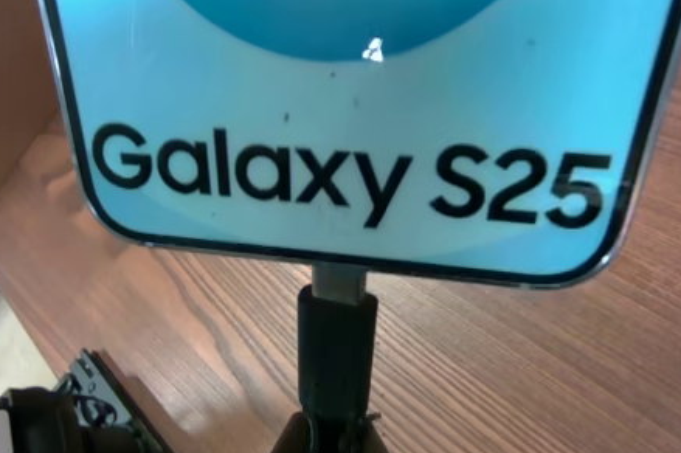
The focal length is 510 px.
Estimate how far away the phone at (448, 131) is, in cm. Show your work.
Physical size ≈ 7.0 cm
Opposite edges: (69, 131), (656, 131)
Size in the image = 656 − 69 = 587 px
Distance from the camera = focal length × physical size / size in the image = 510 × 7.0 / 587 = 6.1 cm
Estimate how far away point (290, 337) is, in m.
0.47
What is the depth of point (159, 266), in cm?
57.0
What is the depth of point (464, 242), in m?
0.06
